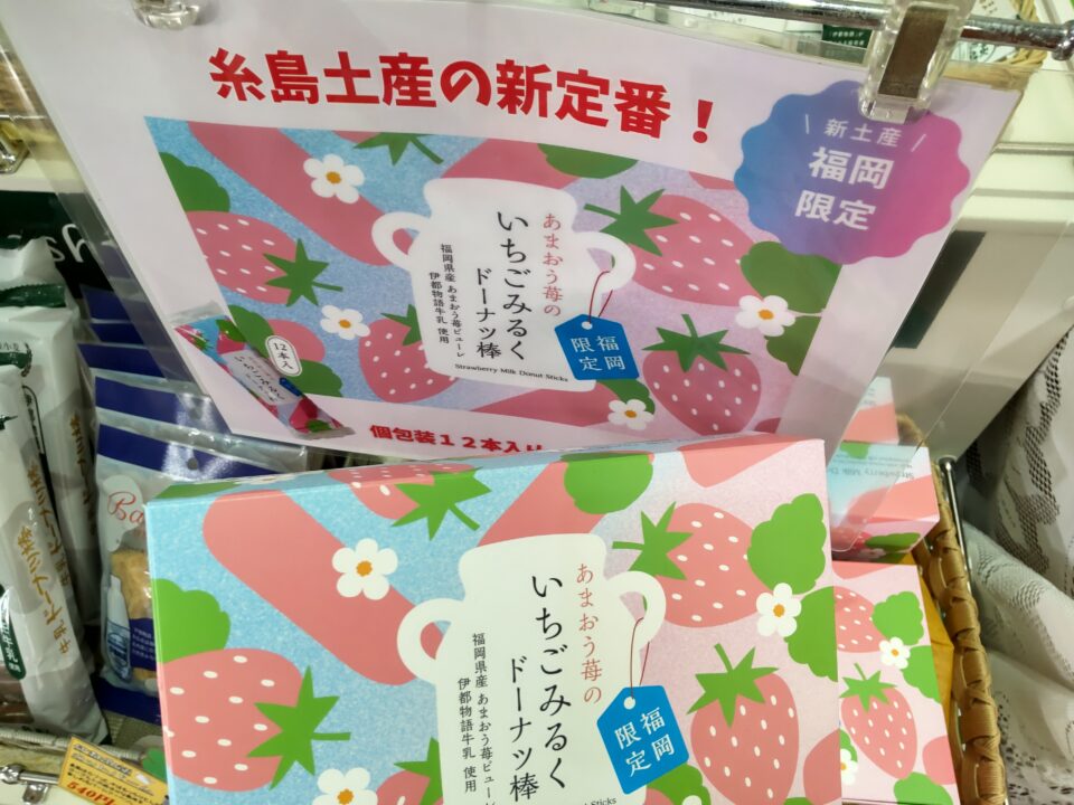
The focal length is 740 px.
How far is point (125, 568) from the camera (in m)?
0.44
